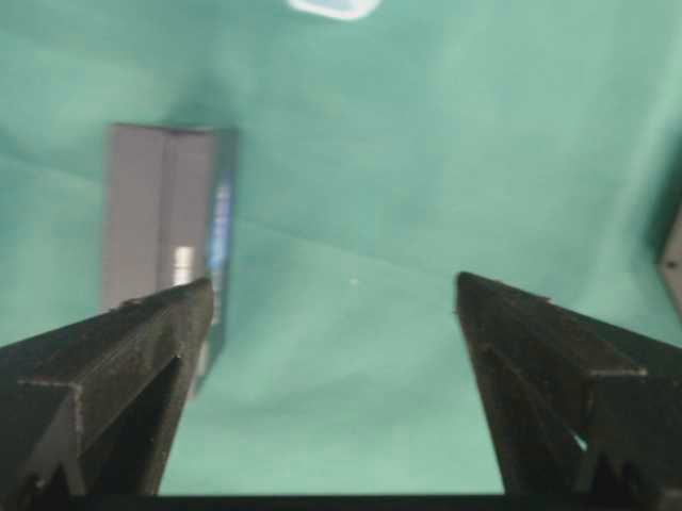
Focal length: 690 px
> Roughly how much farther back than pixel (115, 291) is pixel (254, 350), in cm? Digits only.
9.8
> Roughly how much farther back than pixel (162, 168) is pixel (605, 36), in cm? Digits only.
7.1
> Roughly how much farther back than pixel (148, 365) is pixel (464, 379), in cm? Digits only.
33.2
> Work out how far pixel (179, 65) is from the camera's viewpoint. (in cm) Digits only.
42.0
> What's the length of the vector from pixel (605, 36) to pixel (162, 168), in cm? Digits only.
27.4
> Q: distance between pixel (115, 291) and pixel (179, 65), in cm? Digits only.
15.0
